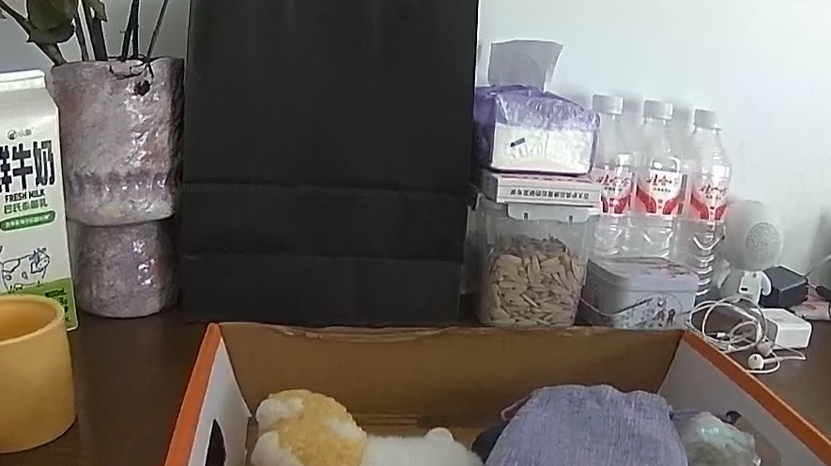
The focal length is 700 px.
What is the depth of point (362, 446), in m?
0.341
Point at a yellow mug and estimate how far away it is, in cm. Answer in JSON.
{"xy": [2, 376], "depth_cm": 38.9}
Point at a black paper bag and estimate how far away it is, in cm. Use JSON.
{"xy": [330, 137], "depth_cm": 59.5}
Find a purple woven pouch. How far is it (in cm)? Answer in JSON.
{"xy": [593, 446], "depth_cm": 33.6}
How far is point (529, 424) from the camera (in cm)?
36.3
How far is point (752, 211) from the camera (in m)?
0.689
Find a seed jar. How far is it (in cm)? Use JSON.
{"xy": [532, 268], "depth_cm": 63.0}
